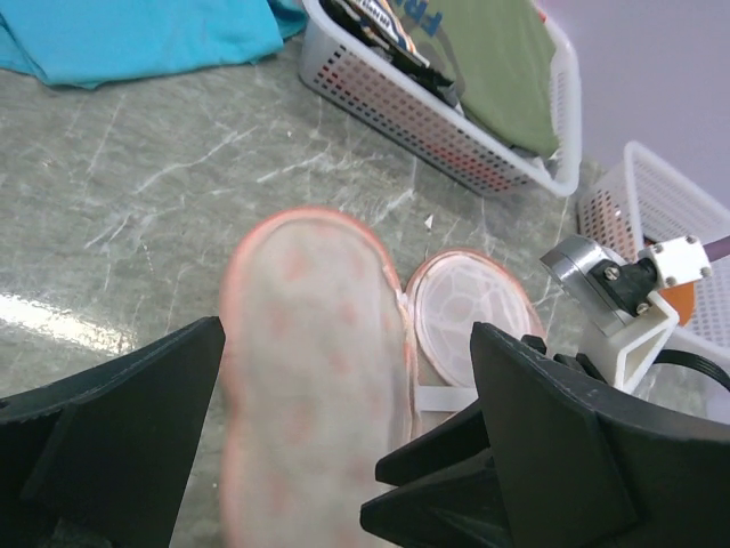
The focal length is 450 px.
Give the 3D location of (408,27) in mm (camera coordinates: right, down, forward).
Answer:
(41, -225, 401)

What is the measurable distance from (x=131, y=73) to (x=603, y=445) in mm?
412

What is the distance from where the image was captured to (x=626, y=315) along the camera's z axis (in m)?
0.189

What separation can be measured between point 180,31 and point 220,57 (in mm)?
38

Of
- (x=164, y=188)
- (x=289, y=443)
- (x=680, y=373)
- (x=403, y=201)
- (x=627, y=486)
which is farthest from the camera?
(x=680, y=373)

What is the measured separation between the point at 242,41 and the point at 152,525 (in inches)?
16.68

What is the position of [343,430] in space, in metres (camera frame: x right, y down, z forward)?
(-0.015, 0.122, 0.355)

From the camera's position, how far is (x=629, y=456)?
0.202 feet

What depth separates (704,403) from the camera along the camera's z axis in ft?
2.358

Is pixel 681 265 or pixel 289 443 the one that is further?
pixel 289 443

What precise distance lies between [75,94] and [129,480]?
354mm

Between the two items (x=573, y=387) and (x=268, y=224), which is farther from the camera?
(x=268, y=224)

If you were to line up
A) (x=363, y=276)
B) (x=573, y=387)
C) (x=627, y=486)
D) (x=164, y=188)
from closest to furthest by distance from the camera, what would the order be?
(x=627, y=486) → (x=573, y=387) → (x=164, y=188) → (x=363, y=276)

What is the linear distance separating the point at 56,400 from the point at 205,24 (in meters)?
0.419

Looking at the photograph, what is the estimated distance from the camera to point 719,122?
0.637 m

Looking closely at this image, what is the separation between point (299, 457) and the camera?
0.332 metres

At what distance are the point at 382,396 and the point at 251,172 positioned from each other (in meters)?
0.230

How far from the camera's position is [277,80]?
1.457ft

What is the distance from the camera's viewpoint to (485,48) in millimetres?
448

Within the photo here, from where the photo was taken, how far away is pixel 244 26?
415mm

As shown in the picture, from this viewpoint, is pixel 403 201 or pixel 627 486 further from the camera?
pixel 403 201

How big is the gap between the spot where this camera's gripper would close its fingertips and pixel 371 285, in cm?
26.1

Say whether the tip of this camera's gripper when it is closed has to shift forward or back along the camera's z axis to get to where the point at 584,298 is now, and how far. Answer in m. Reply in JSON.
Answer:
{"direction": "forward", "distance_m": 0.046}

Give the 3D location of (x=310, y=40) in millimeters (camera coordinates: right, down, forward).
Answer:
(-47, -211, 397)

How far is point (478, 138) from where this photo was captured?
418 millimetres

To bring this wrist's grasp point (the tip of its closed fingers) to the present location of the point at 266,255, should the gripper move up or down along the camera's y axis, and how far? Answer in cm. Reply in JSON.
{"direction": "up", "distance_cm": 3.5}

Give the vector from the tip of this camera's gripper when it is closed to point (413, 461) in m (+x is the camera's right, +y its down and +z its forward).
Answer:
(0.034, 0.087, 0.104)
